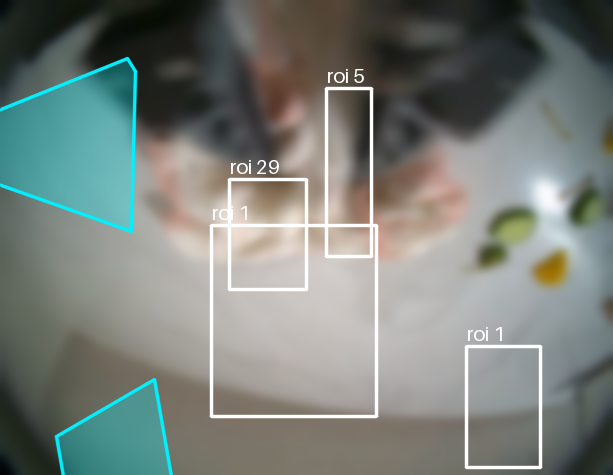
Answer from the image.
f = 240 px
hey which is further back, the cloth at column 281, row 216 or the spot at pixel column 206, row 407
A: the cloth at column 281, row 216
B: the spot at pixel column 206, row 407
B

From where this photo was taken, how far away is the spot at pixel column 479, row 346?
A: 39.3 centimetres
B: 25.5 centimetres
B

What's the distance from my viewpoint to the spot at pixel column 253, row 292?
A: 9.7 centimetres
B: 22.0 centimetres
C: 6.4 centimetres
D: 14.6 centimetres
B

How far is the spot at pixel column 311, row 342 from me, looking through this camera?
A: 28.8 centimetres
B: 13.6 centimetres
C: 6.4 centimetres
A

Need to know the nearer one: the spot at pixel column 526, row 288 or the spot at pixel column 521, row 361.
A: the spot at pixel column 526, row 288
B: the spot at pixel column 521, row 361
A

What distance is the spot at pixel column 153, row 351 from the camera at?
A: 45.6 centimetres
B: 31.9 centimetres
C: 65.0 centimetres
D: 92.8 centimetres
A

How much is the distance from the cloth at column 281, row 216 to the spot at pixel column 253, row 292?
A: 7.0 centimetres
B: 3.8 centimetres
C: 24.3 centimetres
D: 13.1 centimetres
D

